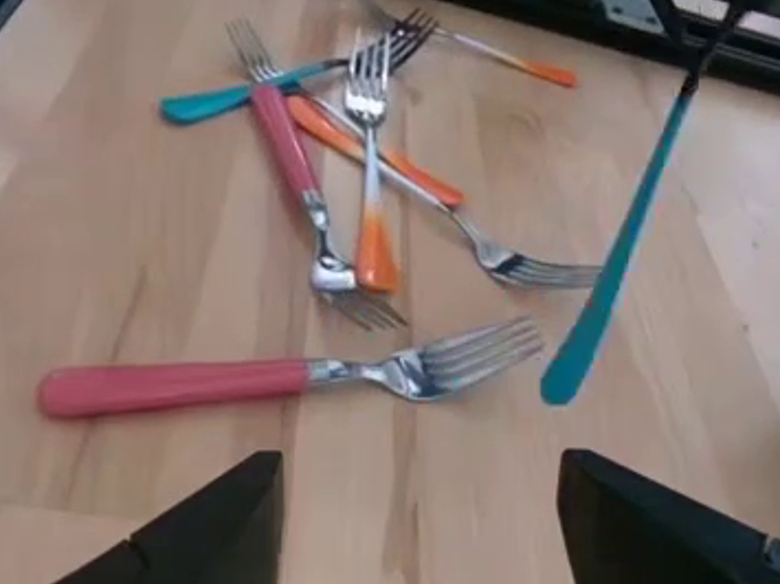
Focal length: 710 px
Input: In the wrist camera image, what side-to-side and up-down translation aligns the tool tip with the teal handle at (187,108) (centimeters)? Format: JSON Use signs: + is right and up.
Output: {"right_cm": -9.9, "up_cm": 4.4}
Input: Advance the TCP 10 cm along its approach direction: would it remain short of the teal handle at (187,108)? Format: JSON
Output: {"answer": true}
